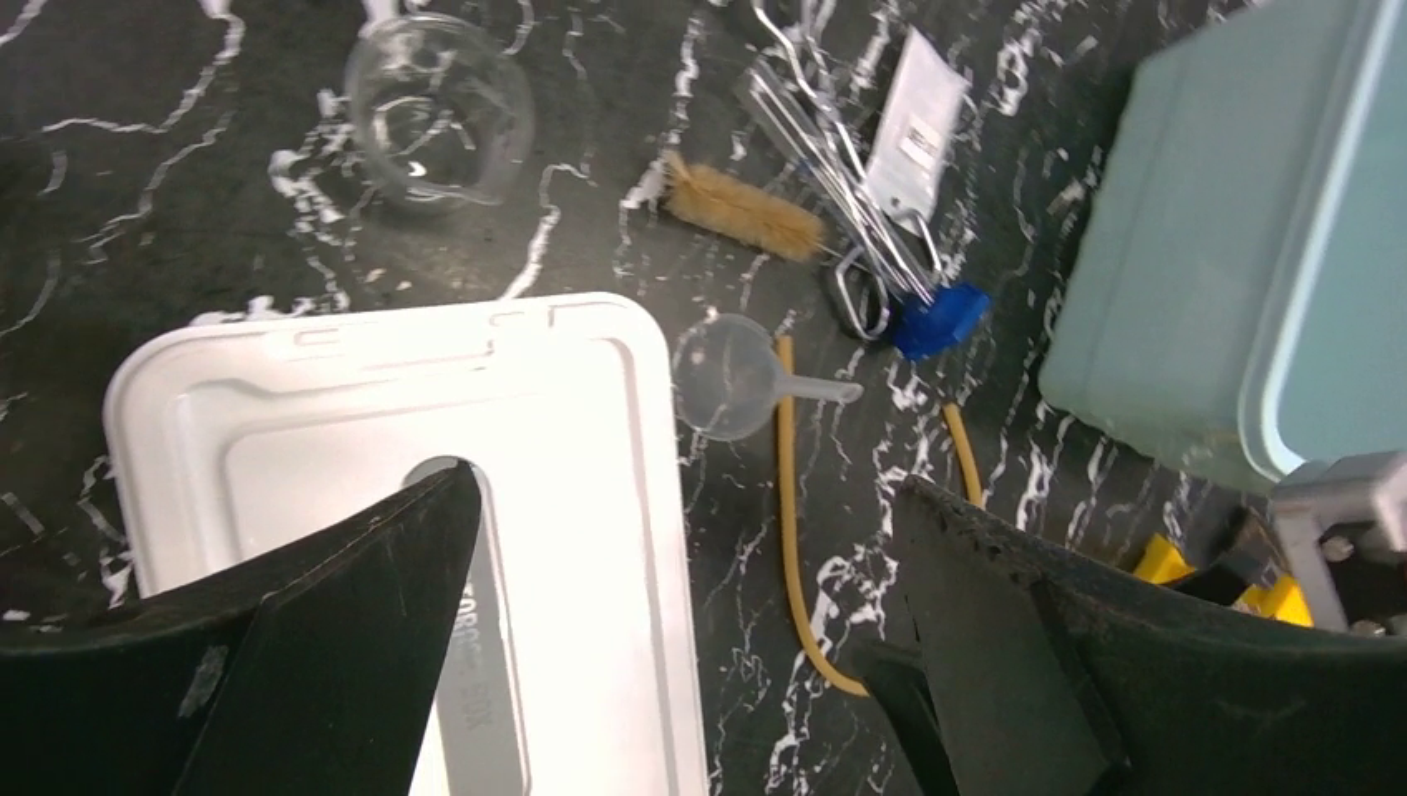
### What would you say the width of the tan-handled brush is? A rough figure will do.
3cm

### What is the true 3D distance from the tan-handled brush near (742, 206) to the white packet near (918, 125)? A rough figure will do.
13cm

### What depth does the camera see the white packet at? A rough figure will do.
39cm

